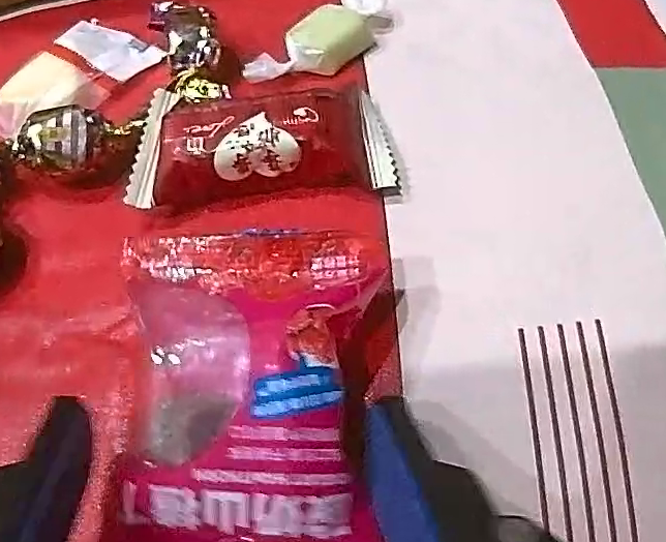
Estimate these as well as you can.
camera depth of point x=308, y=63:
7 in
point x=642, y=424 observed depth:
5 in
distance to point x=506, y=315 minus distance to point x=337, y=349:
1 in
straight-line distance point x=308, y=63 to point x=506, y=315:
4 in
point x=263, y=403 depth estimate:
4 in
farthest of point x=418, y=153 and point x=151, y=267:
Point x=418, y=153
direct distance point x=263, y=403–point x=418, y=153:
3 in
